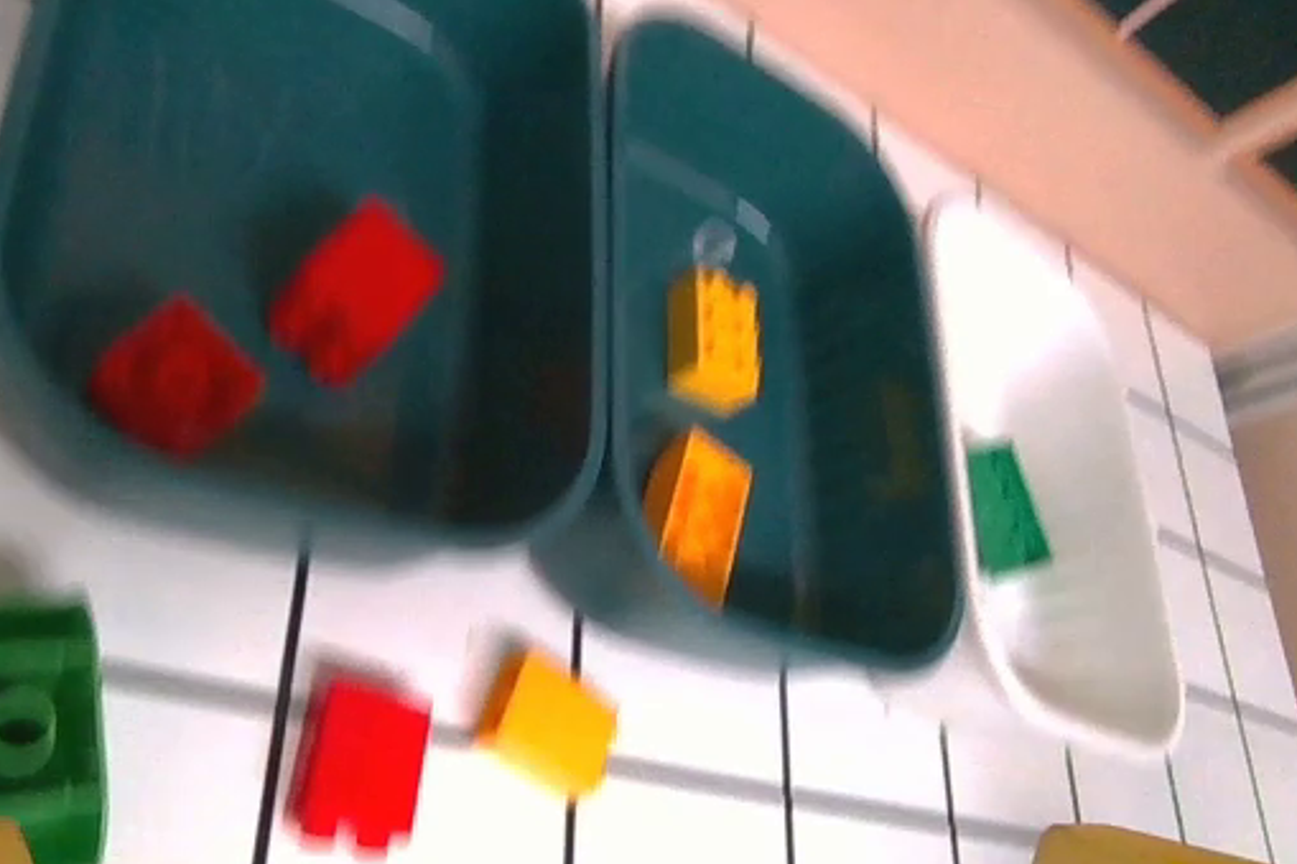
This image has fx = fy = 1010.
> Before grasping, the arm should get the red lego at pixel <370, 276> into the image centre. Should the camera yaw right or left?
left
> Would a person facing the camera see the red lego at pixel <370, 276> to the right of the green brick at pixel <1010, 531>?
yes
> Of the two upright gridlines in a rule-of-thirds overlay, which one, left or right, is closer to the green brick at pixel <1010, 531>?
right
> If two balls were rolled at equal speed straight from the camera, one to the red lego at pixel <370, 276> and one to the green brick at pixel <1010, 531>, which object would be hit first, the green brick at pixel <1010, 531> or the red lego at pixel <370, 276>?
the red lego
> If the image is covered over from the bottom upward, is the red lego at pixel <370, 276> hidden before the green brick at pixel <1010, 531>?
no
